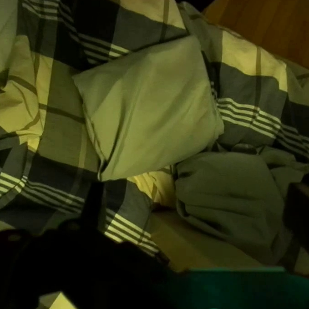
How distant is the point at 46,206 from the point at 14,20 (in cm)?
29.2

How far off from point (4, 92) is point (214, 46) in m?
0.35

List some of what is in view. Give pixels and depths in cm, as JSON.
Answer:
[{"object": "pale gray pillow case cover", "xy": [150, 108], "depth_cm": 49.7}, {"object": "darker gray cloth", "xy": [223, 194], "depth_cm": 49.9}]

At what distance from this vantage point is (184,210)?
50.9cm

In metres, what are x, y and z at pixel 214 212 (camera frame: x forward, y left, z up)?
(0.469, -0.082, -0.080)

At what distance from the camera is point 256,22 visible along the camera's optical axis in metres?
1.32

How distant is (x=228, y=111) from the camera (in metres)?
0.56

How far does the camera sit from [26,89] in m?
0.47

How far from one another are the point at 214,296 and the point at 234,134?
0.51m

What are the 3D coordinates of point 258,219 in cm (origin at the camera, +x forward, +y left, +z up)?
(46.0, -13.9, -8.8)

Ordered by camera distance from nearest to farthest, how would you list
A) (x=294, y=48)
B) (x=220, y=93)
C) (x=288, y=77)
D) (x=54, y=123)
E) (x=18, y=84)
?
(x=18, y=84)
(x=54, y=123)
(x=220, y=93)
(x=288, y=77)
(x=294, y=48)

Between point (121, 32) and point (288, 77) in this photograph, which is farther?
point (288, 77)

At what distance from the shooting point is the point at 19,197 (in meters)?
0.51

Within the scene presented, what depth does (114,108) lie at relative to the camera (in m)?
0.48

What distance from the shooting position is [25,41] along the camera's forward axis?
490 millimetres

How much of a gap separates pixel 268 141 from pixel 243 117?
0.07 m

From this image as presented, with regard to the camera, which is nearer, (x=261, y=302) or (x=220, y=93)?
(x=261, y=302)

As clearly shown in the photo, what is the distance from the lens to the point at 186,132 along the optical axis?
521mm
